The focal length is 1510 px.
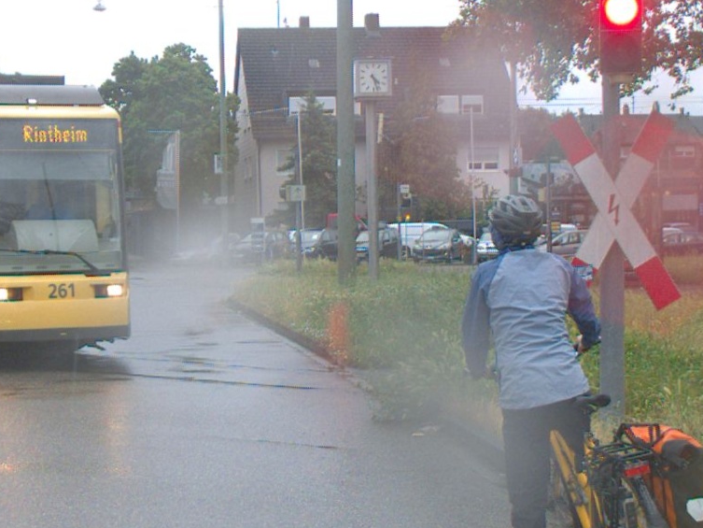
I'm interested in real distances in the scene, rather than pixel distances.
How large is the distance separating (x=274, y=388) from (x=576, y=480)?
8.96 metres

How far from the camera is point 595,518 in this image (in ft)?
20.4

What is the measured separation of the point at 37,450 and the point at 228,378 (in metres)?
5.35

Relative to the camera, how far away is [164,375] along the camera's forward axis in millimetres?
16097

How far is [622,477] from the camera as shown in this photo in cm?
563

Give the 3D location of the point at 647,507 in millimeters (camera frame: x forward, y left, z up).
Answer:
(5545, -1049, -830)

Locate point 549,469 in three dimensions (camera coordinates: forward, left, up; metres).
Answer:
(6.11, -0.78, -0.78)

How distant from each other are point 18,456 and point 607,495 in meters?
5.37

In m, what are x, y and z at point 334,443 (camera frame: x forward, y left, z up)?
(10.62, 0.13, -1.20)

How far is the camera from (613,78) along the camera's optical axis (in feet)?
143

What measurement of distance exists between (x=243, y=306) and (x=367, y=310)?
42.0ft

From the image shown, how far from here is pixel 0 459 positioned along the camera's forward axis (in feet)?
29.0

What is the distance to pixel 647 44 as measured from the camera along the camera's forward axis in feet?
126

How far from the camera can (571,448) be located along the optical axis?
6469mm

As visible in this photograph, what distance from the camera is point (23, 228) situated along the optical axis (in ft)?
56.8

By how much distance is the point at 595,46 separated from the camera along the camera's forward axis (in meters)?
40.4
